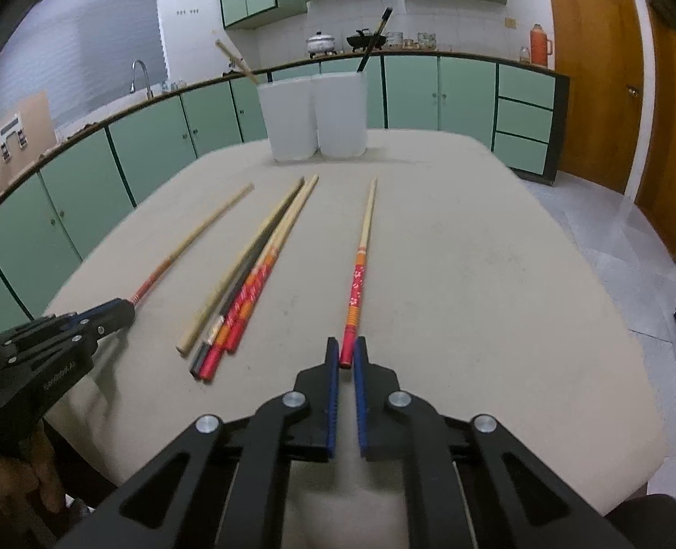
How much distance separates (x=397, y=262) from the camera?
189 mm

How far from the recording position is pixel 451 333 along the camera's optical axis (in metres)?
0.140

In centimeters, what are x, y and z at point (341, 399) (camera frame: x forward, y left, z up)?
(12.1, -0.1, -5.8)

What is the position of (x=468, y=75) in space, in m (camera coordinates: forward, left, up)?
(1.221, -0.781, 1.214)

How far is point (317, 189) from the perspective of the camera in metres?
0.293

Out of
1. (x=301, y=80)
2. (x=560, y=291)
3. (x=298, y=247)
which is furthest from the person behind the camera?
(x=301, y=80)

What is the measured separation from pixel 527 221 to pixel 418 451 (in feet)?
0.797

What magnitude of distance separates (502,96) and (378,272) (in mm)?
1774

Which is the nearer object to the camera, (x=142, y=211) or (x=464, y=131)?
(x=142, y=211)

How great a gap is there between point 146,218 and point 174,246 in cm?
13.9

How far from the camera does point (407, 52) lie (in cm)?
129.2

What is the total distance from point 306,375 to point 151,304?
0.536 ft

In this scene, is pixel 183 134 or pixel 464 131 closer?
pixel 183 134

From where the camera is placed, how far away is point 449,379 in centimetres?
12.0

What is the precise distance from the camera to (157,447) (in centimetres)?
10.2

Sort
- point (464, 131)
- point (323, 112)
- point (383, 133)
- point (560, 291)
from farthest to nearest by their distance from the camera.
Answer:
point (464, 131)
point (383, 133)
point (323, 112)
point (560, 291)

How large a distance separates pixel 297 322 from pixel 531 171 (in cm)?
193.6

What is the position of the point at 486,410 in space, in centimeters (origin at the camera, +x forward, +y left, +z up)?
(10.5, -6.9, -6.3)

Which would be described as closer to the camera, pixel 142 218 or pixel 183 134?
pixel 142 218

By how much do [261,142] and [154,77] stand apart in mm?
1957

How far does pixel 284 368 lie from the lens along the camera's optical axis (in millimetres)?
136

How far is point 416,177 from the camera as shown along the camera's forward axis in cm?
29.6

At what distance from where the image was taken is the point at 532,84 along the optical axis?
1.041 metres
